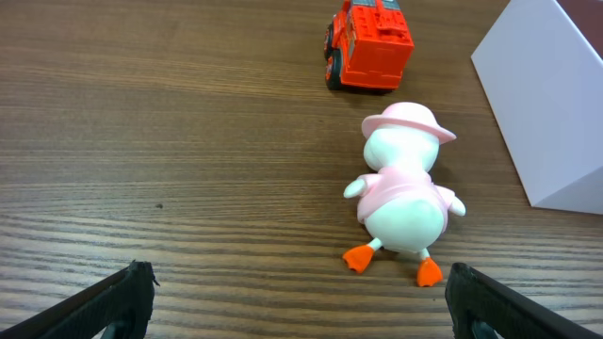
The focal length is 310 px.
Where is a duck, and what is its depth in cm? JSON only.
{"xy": [405, 205], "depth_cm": 17.8}
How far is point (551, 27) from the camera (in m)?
0.244
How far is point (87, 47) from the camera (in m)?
0.278
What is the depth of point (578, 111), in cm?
21.7
